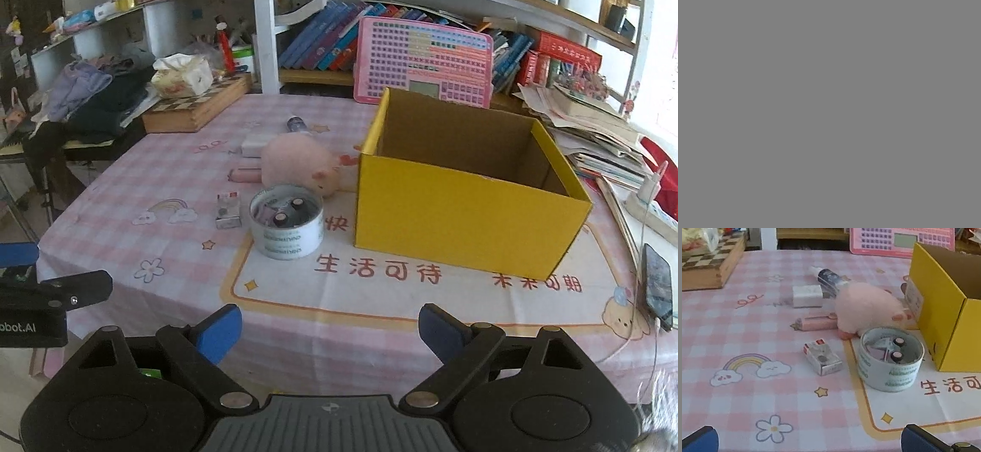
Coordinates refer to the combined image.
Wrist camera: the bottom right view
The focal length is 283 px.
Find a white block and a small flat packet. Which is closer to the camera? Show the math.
White block: pixel (807, 296), depth ≈ 48.4 cm
Small flat packet: pixel (823, 358), depth ≈ 37.1 cm
Compare the depths: 37.1 < 48.4
Closer to the camera: small flat packet
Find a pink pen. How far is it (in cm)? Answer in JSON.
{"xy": [816, 323], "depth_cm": 44.0}
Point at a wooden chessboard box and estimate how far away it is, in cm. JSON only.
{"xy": [703, 268], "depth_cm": 52.9}
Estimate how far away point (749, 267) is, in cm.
64.5
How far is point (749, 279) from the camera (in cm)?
59.2
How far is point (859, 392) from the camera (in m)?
0.347
